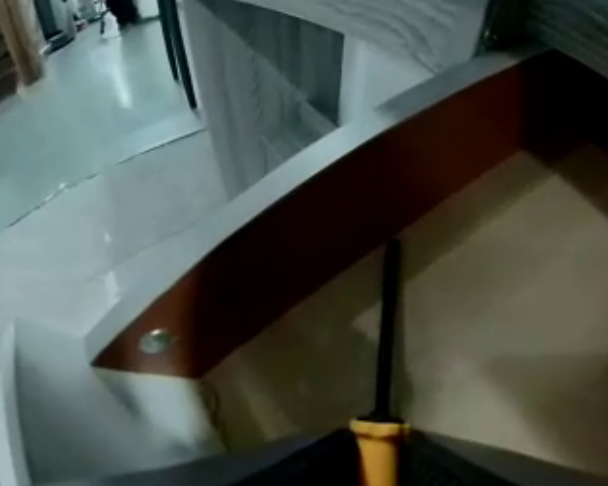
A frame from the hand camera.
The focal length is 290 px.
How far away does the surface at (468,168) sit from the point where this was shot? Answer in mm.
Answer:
109 mm
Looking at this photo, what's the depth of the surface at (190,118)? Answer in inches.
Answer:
33 in
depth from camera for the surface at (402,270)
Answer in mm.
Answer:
113 mm
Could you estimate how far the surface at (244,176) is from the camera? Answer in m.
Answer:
0.81 m
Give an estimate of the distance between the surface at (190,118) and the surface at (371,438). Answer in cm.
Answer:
93 cm
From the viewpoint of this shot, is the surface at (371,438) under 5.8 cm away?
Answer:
no
